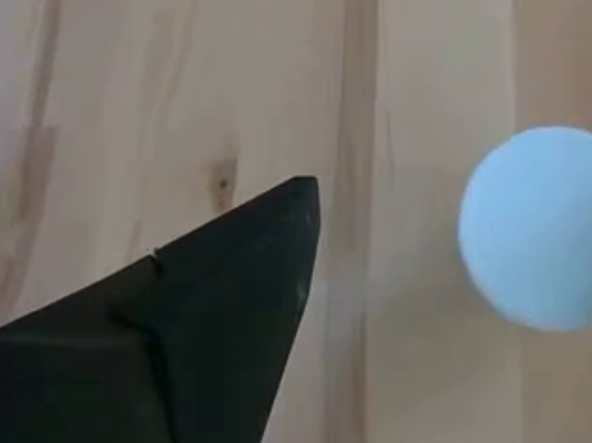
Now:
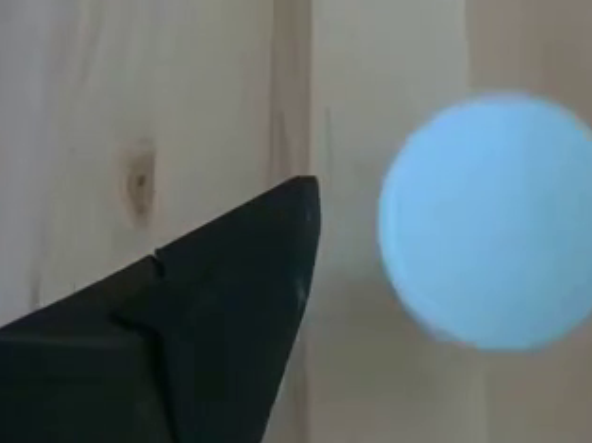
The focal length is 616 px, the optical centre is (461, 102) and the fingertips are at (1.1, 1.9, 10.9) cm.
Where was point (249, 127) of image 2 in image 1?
[320, 137]
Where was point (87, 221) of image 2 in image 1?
[175, 216]
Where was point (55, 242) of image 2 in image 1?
[147, 234]
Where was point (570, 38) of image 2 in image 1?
out of view
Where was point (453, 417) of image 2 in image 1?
[494, 406]
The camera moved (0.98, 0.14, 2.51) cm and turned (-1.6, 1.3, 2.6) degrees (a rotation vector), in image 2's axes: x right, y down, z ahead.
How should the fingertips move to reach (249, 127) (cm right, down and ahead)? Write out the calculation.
Same point in image 1: (320, 137)
Lens distortion: small
Without the rotation = (320, 137) rotated by (1.6, -1.3, -2.6) degrees = (307, 127)
Shift in x = 307 - 249 = 58 px
Pixels from centre = 307 - 461 = -154 px
Depth = (focal length * move right - pixels from centre * move ahead) / shift = (616 * 0.98 - (-154) * 2.51) / 58 = (603.68 - (-386.54)) / 58 = 990.22 / 58 = 17.1 cm
Right of the camera = (x - centre x) * depth / focal length = (249 - 461) * 17.1 / 616 = -5.9 cm
Down from the camera = (y - centre y) * depth / focal length = (127 - 102) * 17.1 / 616 = 0.7 cm
From the fingertips = (right, down, depth) - fingertips = (-5.9, 0.7, 17.1) - (1.1, 1.9, 10.9) = (-7.0, -1.2, 6.2) cm
Between the fingers? no
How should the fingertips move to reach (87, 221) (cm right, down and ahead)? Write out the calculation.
Same point in image 1: (175, 216)
Lens distortion: small
Without the rotation = (175, 216) rotated by (1.6, -1.3, -2.6) degrees = (164, 213)
Shift in x = 164 - 87 = 77 px
Pixels from centre = 164 - 461 = -297 px
Depth = (focal length * move right - pixels from centre * move ahead) / shift = (616 * 0.98 - (-297) * 2.51) / 77 = (603.68 - (-745.47)) / 77 = 1349.15 / 77 = 17.5 cm
Right of the camera ≈ -10.8 cm
Down from the camera ≈ 3.4 cm
From the fingertips = (right, down, depth) - fingertips = (-10.8, 3.4, 17.5) - (1.1, 1.9, 10.9) = (-11.9, 1.5, 6.6) cm
Between the fingers? no
